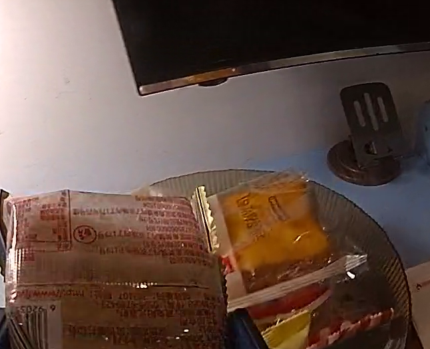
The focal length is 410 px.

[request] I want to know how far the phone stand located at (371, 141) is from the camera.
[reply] About 42.5 centimetres.
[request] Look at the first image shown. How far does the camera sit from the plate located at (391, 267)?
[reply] About 24.2 centimetres.
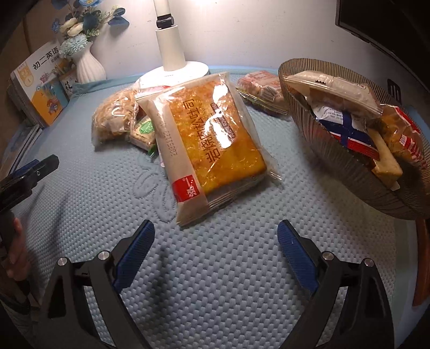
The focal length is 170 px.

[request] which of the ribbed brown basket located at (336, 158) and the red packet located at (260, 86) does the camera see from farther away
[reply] The red packet.
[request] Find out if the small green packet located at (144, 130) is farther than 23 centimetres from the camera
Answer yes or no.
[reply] No.
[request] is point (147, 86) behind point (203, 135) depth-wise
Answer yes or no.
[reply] Yes.
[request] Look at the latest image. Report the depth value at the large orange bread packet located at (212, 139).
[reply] About 13.0 centimetres.
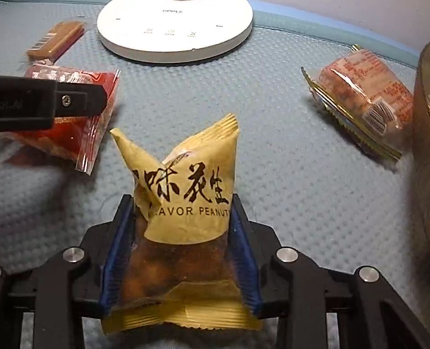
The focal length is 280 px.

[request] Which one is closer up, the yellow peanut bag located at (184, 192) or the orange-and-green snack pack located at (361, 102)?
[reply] The yellow peanut bag.
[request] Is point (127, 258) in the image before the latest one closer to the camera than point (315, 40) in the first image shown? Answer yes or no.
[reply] Yes.
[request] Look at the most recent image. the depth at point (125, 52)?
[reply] About 20.8 centimetres.
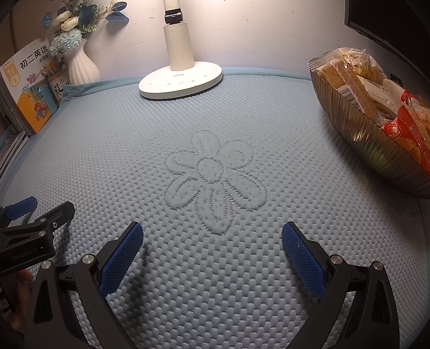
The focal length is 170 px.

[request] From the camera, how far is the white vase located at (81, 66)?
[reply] About 27.3 centimetres.
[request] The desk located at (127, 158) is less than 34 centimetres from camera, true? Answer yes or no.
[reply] Yes.
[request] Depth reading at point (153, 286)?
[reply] About 9.5 centimetres.
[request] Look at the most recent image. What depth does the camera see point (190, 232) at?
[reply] About 12.0 centimetres.
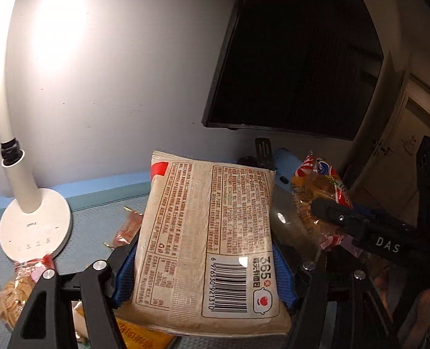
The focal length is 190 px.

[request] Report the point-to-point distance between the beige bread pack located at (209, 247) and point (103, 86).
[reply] About 29.7 centimetres.
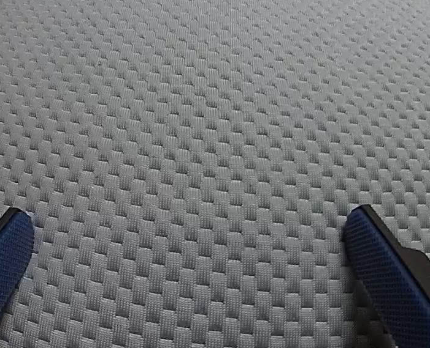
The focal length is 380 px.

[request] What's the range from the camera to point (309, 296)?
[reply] About 10.6 centimetres.
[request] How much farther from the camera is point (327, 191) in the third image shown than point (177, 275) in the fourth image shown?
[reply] 5.8 centimetres.
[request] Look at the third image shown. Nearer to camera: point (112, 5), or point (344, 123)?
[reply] Point (344, 123).
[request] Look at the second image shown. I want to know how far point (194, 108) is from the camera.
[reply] About 13.6 centimetres.
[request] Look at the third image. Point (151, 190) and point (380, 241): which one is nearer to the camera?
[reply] Point (151, 190).
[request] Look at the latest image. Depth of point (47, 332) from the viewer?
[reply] About 9.6 centimetres.
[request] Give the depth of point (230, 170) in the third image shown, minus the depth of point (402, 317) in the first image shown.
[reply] -10.3 centimetres.
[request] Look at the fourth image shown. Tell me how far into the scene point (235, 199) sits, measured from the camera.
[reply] About 13.4 centimetres.
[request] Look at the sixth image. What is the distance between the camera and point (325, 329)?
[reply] About 10.1 centimetres.
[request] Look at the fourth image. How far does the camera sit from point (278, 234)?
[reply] About 11.4 centimetres.
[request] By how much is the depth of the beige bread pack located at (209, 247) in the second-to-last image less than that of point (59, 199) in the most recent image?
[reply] 2.0 centimetres.
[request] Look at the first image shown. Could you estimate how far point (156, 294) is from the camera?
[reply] About 10.6 centimetres.
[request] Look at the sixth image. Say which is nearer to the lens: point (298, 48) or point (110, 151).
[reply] Point (110, 151).
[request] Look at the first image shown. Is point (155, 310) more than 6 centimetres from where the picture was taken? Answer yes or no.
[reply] Yes.
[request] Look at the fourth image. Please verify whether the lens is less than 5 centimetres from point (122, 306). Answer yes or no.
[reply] No.
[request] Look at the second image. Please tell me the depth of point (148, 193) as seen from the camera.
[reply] About 15.2 centimetres.
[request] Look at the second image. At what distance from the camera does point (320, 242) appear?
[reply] About 11.1 centimetres.
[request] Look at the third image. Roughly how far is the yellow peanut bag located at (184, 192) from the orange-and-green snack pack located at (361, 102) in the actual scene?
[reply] About 12.8 centimetres.
